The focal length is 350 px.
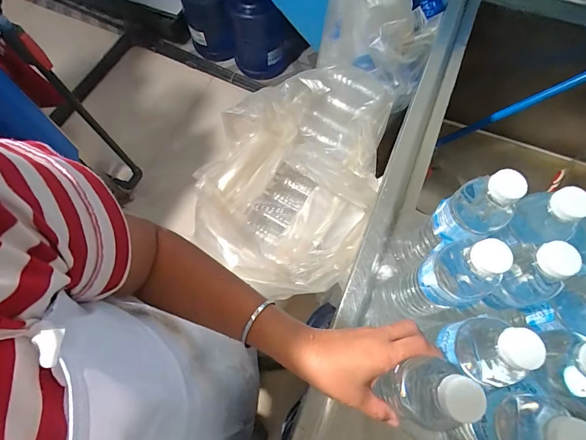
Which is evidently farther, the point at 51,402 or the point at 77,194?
the point at 77,194

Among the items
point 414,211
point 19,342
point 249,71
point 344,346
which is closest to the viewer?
point 19,342

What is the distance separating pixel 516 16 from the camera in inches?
32.20

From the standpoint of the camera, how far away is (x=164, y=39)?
1821 millimetres

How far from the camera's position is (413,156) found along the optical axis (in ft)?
1.855

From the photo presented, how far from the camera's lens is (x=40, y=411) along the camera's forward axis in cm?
16.9

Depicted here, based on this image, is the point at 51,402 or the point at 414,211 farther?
the point at 414,211

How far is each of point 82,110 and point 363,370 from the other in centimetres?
117.6

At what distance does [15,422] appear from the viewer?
16.0cm

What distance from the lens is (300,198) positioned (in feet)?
3.712

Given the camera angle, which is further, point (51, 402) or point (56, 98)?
point (56, 98)

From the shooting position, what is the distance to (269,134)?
3.122ft

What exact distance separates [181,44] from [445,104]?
1.643 metres

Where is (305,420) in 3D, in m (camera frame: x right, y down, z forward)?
(0.015, 0.243, 0.421)

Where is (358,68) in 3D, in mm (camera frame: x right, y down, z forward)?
(195, -456, 1045)

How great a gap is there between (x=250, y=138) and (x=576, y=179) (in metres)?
0.920

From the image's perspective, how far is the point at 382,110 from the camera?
2.897ft

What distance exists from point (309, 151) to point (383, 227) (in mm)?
450

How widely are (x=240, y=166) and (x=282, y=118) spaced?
177 millimetres

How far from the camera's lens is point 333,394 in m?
0.330

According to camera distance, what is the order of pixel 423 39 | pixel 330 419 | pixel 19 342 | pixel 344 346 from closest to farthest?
pixel 19 342
pixel 344 346
pixel 330 419
pixel 423 39

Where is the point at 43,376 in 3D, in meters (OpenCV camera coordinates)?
(-0.125, 0.078, 0.174)

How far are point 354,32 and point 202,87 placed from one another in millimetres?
1134
